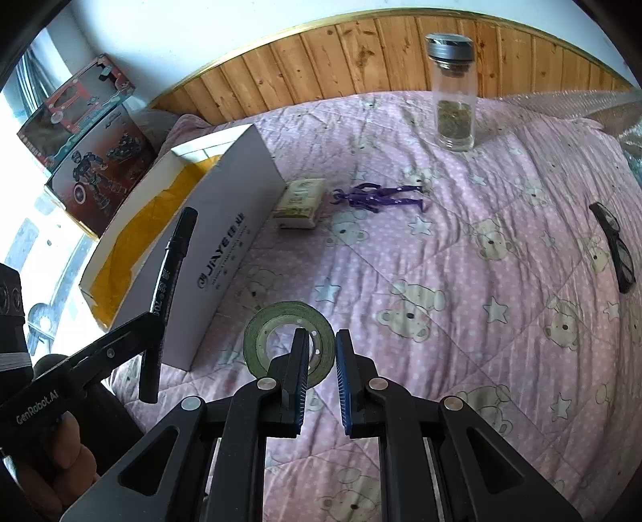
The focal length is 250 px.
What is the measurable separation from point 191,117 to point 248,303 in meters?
0.78

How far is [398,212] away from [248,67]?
61.1 cm

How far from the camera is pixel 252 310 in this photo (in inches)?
10.51

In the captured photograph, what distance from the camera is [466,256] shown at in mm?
223

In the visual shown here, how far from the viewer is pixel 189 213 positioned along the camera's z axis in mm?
154

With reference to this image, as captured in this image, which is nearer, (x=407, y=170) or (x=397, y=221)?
(x=397, y=221)

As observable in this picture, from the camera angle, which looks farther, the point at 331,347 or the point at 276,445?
the point at 276,445

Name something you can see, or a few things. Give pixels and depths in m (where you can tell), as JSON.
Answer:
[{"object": "marker", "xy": [173, 261], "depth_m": 0.139}, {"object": "green tape roll", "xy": [273, 321], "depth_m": 0.127}, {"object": "small beige carton", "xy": [301, 199], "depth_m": 0.302}, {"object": "box wall", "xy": [229, 241], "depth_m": 0.281}, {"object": "upright glass jar", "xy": [454, 100]}]

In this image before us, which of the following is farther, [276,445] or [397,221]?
[397,221]

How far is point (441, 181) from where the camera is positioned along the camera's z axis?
28.3 cm

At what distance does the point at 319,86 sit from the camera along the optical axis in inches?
20.07

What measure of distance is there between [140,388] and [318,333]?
118 millimetres

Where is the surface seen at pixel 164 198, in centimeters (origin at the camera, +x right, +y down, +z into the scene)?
(-29.1, -13.6, 37.9)

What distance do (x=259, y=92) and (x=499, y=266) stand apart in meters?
0.72

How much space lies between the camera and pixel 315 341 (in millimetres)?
123

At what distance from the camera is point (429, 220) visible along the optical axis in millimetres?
260

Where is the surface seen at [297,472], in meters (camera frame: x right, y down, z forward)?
(-0.021, 0.178, 0.165)

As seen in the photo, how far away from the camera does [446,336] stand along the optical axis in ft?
0.64
